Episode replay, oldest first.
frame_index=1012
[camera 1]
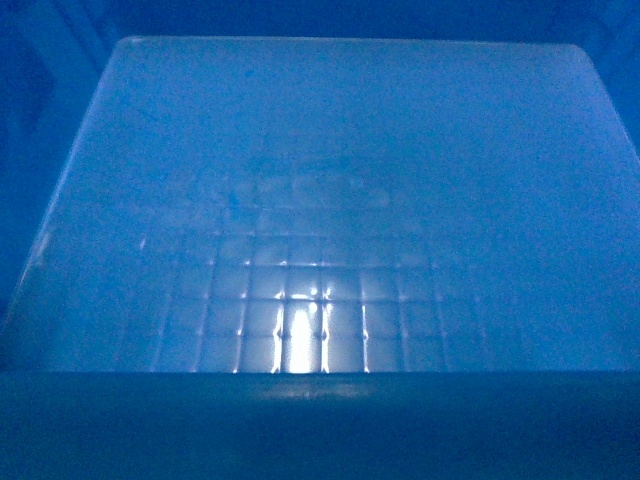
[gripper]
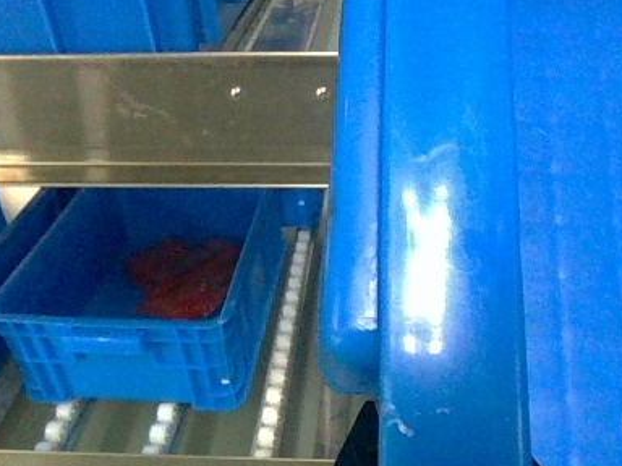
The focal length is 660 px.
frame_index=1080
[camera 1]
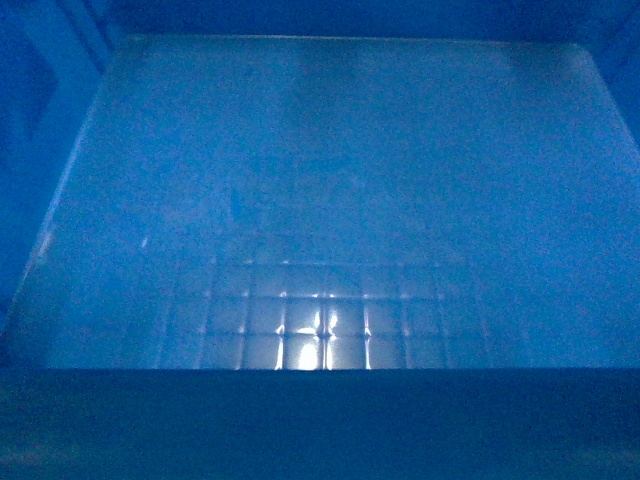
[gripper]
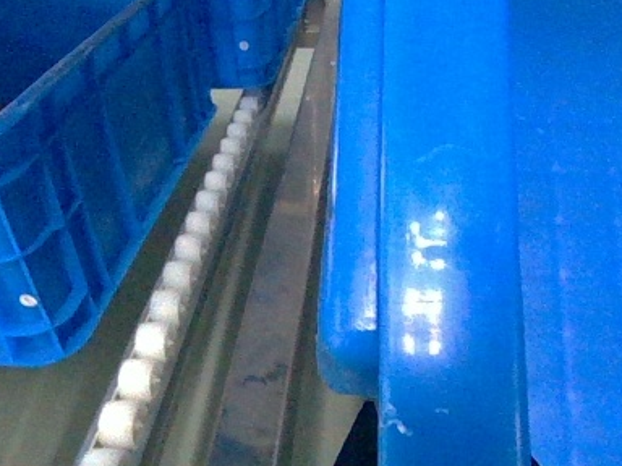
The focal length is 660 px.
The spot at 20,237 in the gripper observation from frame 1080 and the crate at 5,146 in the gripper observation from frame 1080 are 6 centimeters apart.
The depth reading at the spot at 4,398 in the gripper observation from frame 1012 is 95 centimeters.
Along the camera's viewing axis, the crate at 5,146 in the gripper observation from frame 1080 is 38 centimeters out.
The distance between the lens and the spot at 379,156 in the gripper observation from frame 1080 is 8 centimeters.
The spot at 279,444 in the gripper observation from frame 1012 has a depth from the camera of 89 centimeters.
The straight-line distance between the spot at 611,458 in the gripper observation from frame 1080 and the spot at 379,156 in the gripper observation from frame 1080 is 18 centimeters.
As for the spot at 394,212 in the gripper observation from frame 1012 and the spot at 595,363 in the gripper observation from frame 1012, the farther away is the spot at 595,363 in the gripper observation from frame 1012.
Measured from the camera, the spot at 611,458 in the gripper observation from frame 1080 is 20 centimeters away.
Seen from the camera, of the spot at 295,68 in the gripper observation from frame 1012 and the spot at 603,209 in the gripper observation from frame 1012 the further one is the spot at 295,68 in the gripper observation from frame 1012.
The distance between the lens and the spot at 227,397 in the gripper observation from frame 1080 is 38 centimeters.
